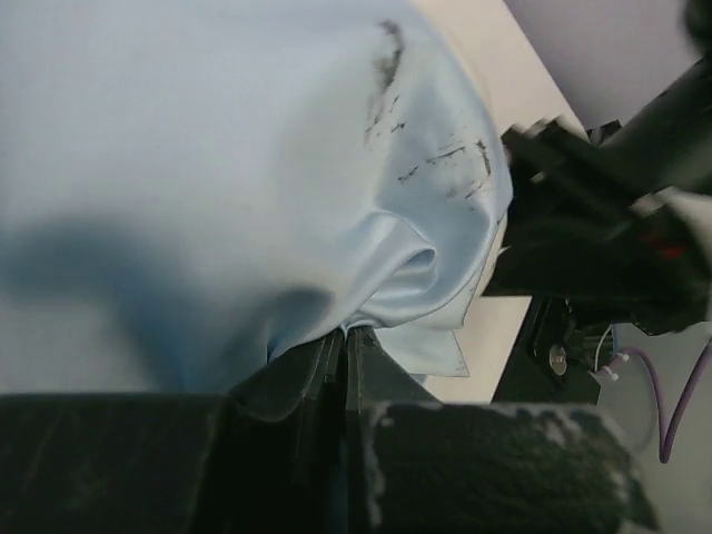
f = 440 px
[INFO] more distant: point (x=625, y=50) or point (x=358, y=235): point (x=625, y=50)
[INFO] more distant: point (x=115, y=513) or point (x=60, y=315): point (x=60, y=315)
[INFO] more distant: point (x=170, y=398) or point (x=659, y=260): point (x=659, y=260)
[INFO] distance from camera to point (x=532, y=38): 57.0 cm
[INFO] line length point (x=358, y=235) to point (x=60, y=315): 13.7 cm
